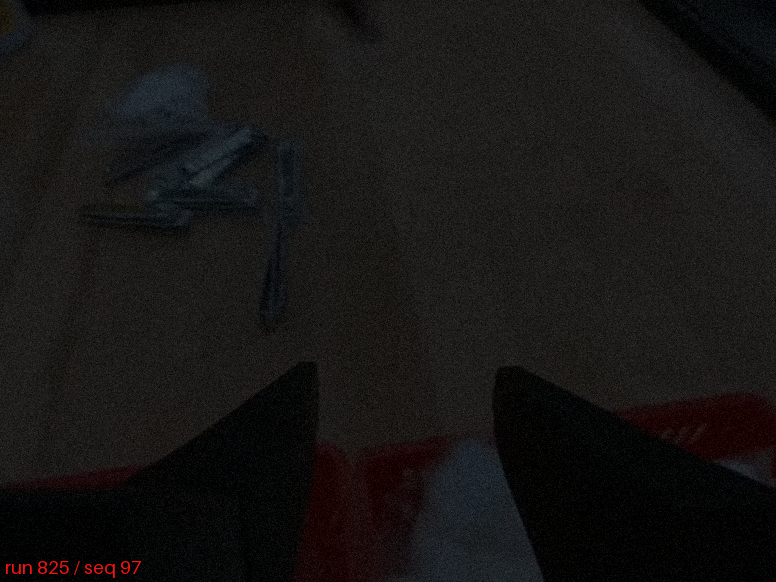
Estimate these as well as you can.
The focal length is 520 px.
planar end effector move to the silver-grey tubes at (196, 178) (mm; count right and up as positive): (-119, 3)
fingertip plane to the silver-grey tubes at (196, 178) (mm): 269
